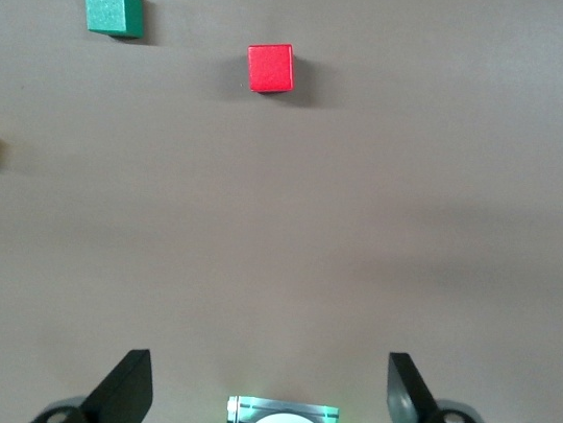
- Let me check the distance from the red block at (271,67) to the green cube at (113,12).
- Roughly 21 cm.
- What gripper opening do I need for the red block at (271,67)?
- Roughly 5 cm.
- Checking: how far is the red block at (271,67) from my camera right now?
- Roughly 46 cm.
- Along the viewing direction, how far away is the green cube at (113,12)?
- Roughly 48 cm.
